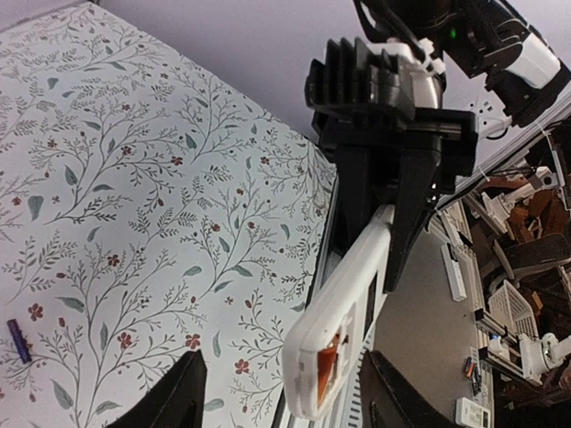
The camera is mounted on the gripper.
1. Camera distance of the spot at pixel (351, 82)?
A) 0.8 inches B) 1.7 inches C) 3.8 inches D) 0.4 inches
C
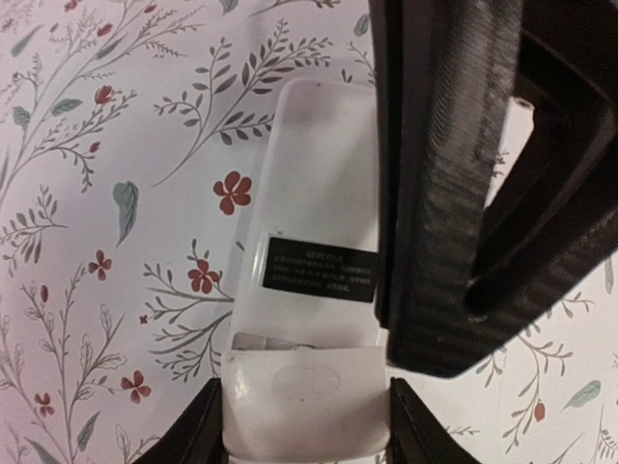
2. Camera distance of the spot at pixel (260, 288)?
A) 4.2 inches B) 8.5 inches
A
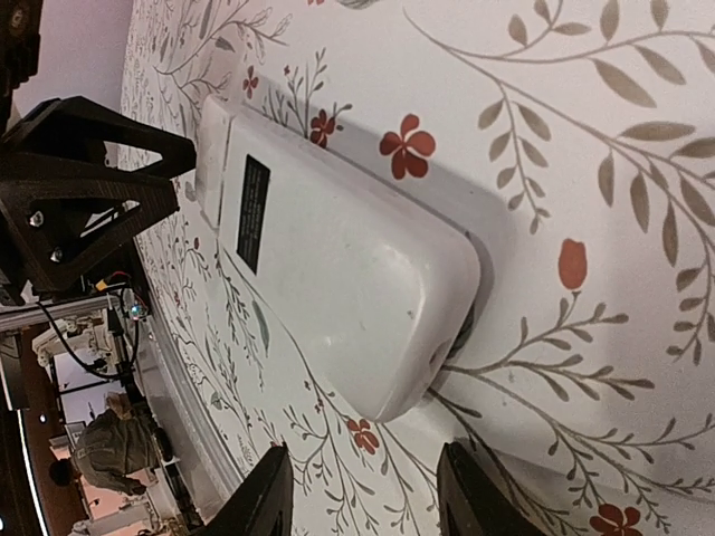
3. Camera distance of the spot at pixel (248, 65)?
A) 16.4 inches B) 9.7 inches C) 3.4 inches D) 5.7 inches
D
